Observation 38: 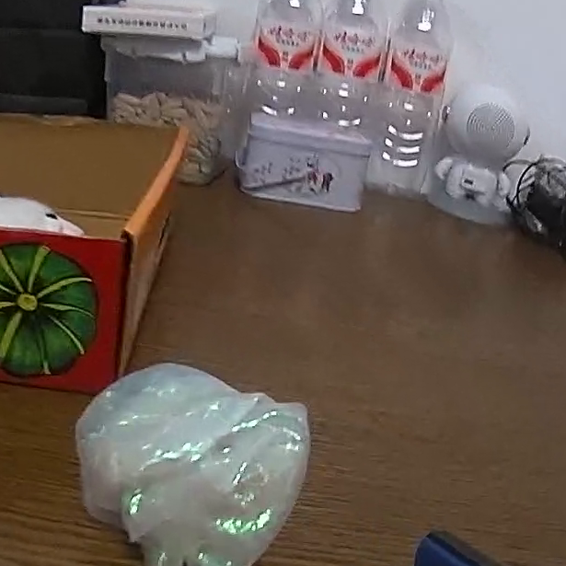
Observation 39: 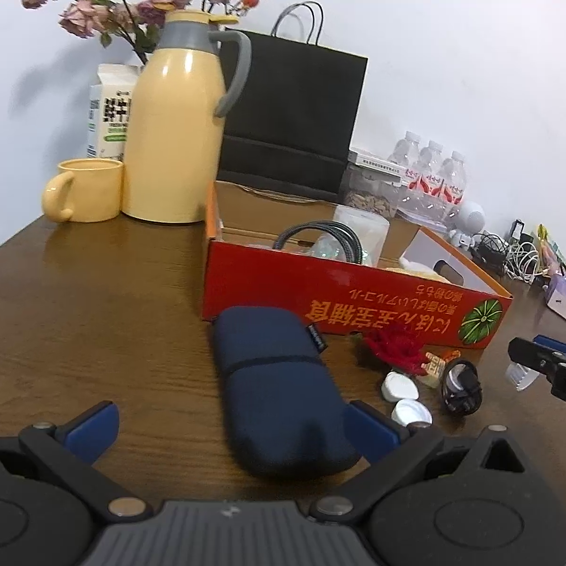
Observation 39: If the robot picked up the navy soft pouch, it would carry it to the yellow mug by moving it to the left in the frame.
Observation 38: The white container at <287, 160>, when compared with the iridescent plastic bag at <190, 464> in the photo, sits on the right.
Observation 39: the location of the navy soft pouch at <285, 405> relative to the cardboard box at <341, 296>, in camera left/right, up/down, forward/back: 0.059 m to the left, 0.065 m down and 0.090 m back
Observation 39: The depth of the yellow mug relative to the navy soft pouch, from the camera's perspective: farther.
